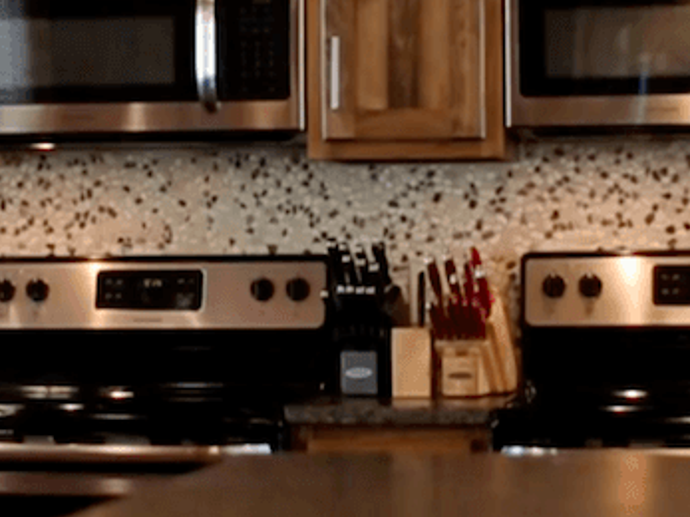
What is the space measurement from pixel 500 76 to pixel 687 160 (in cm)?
53

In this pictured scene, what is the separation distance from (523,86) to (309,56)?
41 cm

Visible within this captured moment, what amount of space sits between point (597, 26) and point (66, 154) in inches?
46.0

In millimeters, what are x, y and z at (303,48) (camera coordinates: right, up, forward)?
(-79, 397, 3948)

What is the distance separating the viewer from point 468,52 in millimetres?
3913

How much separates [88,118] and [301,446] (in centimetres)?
77

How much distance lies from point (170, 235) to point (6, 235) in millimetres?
354

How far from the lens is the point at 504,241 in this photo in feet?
14.0

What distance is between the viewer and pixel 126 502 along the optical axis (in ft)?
6.85

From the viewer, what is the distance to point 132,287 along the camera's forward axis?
4240mm

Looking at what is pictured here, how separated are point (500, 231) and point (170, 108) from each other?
0.75 m

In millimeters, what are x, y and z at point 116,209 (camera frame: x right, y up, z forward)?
(-478, 102, 4357)

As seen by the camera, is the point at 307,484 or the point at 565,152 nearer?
the point at 307,484

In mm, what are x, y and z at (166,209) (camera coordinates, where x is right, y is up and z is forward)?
(-372, 101, 4339)

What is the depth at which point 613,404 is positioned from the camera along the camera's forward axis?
3.69 metres

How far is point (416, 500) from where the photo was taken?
212 centimetres

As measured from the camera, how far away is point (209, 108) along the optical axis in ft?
13.0

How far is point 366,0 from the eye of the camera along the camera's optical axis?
155 inches

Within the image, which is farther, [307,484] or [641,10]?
[641,10]

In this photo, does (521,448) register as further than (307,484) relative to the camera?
Yes

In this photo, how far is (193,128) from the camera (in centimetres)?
397
